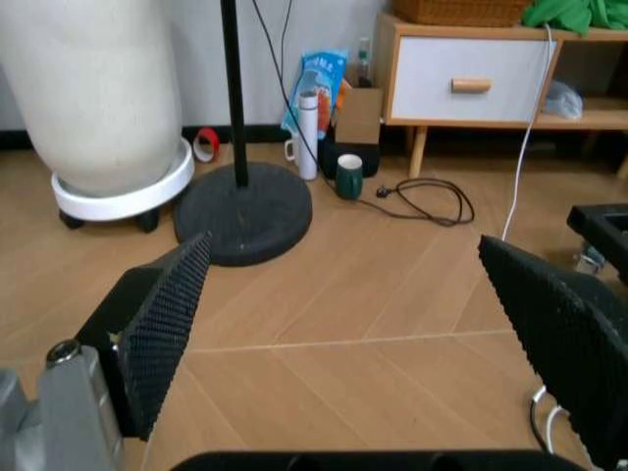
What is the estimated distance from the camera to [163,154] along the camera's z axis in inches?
35.65

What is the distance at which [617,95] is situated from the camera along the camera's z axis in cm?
124.3

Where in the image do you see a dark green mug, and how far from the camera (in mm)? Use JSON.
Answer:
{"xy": [348, 177], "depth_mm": 1018}

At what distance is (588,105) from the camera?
1156mm

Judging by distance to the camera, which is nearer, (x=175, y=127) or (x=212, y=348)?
(x=212, y=348)

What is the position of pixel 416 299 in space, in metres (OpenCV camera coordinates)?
(0.258, 0.115, 0.777)

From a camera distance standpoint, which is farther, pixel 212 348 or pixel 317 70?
pixel 317 70

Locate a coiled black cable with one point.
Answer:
(427, 201)

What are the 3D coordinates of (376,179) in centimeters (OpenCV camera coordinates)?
(23.8, -16.0, 116.0)

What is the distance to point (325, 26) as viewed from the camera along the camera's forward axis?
1.197 meters

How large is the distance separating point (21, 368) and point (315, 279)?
64.3 cm

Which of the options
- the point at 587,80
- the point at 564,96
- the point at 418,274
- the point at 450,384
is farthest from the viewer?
the point at 587,80

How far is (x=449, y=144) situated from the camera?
1.371m

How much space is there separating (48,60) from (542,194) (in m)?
1.468

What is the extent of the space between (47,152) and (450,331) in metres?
1.049

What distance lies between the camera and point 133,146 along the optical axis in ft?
2.712

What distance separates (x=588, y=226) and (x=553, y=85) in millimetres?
571

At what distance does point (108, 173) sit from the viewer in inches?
32.44

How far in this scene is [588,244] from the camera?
0.764 m
